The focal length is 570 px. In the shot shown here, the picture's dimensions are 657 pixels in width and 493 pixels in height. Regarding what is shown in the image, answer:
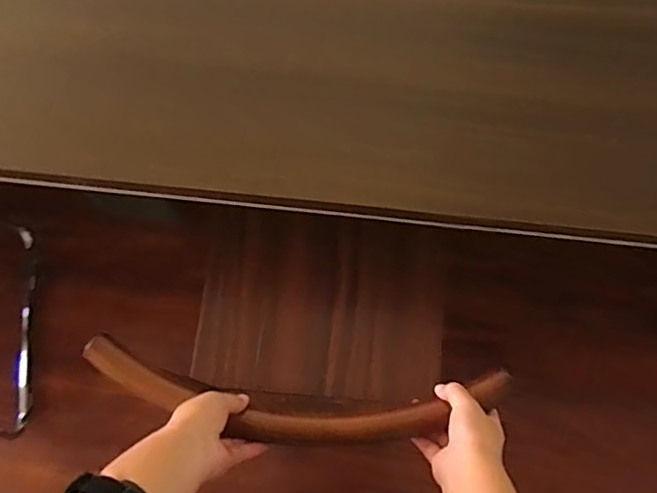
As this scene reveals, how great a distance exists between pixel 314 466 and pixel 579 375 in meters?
0.623

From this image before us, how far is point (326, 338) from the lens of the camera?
0.893m

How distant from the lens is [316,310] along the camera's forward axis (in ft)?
3.026

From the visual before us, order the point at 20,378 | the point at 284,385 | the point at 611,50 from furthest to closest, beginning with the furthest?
1. the point at 20,378
2. the point at 284,385
3. the point at 611,50

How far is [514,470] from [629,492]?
235mm

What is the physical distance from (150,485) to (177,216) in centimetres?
90.8

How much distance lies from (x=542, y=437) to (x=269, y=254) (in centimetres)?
81.4

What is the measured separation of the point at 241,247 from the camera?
36.76 inches

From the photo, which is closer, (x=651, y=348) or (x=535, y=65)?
(x=535, y=65)

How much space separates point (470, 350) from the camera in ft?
4.396

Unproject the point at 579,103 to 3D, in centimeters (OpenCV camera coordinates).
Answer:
(34.0, -19.4, 77.6)

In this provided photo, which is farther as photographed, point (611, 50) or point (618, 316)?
point (618, 316)

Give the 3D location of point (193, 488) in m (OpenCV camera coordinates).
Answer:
(-0.104, 0.186, 0.441)

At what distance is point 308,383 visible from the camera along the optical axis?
2.872 ft

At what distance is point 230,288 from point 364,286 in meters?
0.214

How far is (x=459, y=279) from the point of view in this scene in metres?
1.310

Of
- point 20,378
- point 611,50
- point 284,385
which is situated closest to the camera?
point 611,50

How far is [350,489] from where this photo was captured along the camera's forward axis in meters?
1.188

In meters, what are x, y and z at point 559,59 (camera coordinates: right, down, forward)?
(0.311, -0.251, 0.770)

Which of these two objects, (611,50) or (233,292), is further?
(233,292)

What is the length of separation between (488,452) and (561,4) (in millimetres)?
581

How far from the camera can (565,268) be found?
4.175 feet

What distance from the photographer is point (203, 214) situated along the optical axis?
1.268 meters
